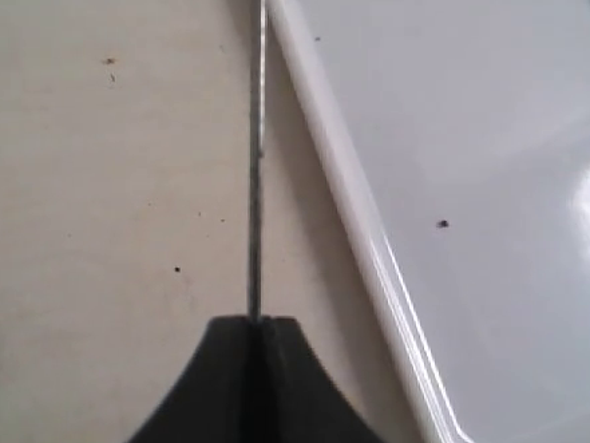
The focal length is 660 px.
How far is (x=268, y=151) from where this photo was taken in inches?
10.43

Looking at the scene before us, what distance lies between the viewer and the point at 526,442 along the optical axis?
0.854 ft

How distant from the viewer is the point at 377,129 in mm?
283

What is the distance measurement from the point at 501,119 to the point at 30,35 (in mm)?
206

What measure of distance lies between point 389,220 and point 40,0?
167 millimetres

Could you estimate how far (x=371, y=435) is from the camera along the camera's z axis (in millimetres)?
82

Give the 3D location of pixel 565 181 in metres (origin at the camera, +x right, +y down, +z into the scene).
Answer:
(0.120, -0.018, 0.304)

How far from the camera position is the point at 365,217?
265 millimetres

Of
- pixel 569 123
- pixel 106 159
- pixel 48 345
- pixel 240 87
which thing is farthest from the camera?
pixel 569 123

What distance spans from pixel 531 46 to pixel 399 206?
11.6cm

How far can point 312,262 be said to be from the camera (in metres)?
0.26

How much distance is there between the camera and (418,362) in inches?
9.94

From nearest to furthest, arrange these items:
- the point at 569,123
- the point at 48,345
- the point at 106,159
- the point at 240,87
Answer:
the point at 48,345
the point at 106,159
the point at 240,87
the point at 569,123

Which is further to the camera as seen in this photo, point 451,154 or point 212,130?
point 451,154

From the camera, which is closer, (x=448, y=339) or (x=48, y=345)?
(x=48, y=345)

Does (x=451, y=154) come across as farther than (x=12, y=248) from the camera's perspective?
Yes

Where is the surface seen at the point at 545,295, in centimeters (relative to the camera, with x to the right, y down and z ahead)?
(10.3, 3.0, 28.3)

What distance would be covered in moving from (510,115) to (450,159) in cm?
4.1

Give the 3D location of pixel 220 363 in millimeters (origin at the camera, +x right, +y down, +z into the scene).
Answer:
(-11, 21, 96)

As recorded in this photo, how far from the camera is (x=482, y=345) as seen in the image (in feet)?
0.88

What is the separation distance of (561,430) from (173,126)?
0.19 m

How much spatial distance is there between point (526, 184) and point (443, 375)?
9.6cm

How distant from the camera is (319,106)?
271mm
